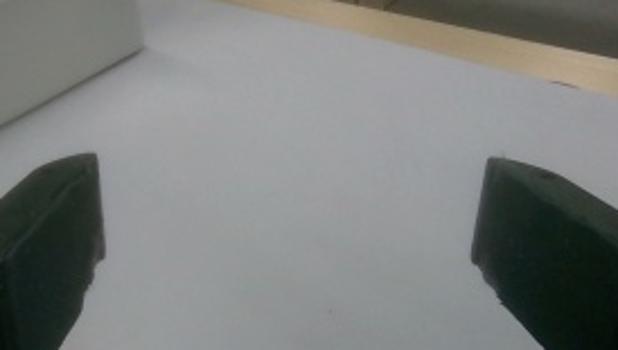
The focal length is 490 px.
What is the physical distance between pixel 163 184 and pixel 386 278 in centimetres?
15.0

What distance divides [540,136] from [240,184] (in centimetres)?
19.5

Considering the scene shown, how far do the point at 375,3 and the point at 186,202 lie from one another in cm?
188.1

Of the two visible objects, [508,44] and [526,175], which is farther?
[508,44]

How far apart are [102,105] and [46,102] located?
0.052 meters

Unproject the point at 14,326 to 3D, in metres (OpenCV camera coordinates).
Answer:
(-0.039, 0.020, 0.061)

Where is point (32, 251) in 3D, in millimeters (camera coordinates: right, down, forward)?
(-38, 11, 64)

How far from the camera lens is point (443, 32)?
490mm

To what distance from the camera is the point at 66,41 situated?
37.2cm

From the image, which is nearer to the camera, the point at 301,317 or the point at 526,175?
the point at 526,175

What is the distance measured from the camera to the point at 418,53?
424 mm

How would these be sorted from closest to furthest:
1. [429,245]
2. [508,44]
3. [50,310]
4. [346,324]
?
1. [50,310]
2. [346,324]
3. [429,245]
4. [508,44]

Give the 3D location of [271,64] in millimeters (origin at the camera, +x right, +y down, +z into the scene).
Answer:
(-33, -95, 418)

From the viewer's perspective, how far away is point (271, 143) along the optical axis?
0.338m

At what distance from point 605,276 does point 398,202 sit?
22.2cm

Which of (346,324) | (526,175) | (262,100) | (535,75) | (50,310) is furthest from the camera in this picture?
(535,75)

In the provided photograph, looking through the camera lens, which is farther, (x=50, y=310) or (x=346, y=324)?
(x=346, y=324)

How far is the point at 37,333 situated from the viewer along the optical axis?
6.7cm

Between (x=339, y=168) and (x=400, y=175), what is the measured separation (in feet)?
0.122

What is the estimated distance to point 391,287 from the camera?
0.251m

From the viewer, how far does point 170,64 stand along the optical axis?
0.424 m

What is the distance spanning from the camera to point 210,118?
36.2 centimetres

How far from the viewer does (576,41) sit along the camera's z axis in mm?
1785
